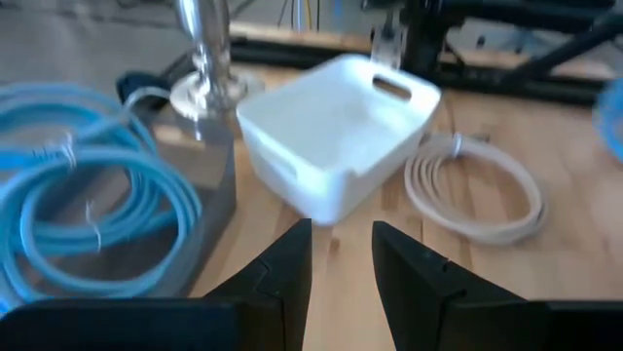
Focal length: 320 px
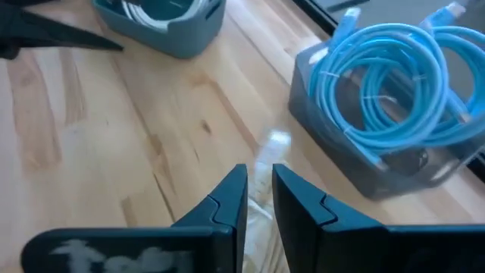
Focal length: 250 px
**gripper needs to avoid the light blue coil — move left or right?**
left

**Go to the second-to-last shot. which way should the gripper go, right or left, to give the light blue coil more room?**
right

